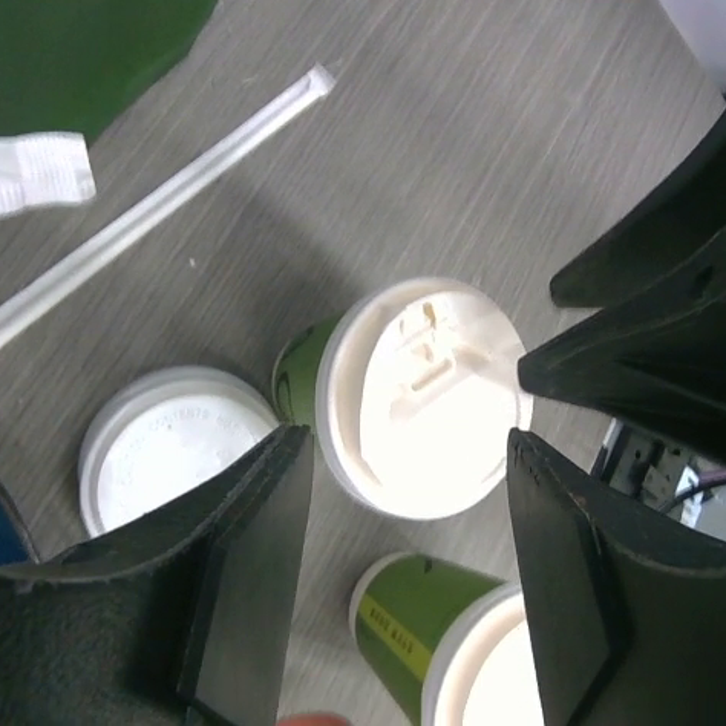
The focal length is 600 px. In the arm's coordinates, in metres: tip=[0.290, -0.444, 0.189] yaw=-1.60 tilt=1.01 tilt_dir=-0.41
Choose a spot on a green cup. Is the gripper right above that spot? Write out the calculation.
Green cup: pixel (431, 618)
Going straight down, the gripper lands at: (318, 420)
Gap right in the image ~ 0.065 m
Gap up in the image ~ -0.091 m
Image right, in the arm's axes = (cos(yaw), sin(yaw)) = (cos(-1.60), sin(-1.60)) = (-0.029, -1.000)
Image up, in the arm's axes = (-sin(yaw), cos(yaw)) = (1.000, -0.029)
Move = gap right * image right + gap up * image up = 0.065 * (-0.029, -1.000) + (-0.091) * (1.000, -0.029) = (-0.093, -0.062) m
Goal = tip + move = (0.290, -0.444) + (-0.093, -0.062) = (0.197, -0.506) m
Distance to move = sqrt((-0.093)**2 + (-0.062)**2) = 0.112 m
Lined up (within 0.02 m)? 0.112 >= 0.02, so no
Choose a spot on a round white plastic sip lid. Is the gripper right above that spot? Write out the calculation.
Round white plastic sip lid: pixel (183, 423)
Going straight down, the gripper lands at: (318, 420)
Gap right in the image ~ -0.030 m
Gap up in the image ~ -0.005 m
Image right, in the arm's axes = (cos(yaw), sin(yaw)) = (cos(-1.60), sin(-1.60)) = (-0.029, -1.000)
Image up, in the arm's axes = (-sin(yaw), cos(yaw)) = (1.000, -0.029)
Move = gap right * image right + gap up * image up = -0.030 * (-0.029, -1.000) + (-0.005) * (1.000, -0.029) = (-0.004, 0.030) m
Goal = tip + move = (0.290, -0.444) + (-0.004, 0.030) = (0.286, -0.414) m
Distance to move = sqrt((-0.004)**2 + 0.030**2) = 0.030 m
Lined up (within 0.02 m)? 0.030 >= 0.02, so no
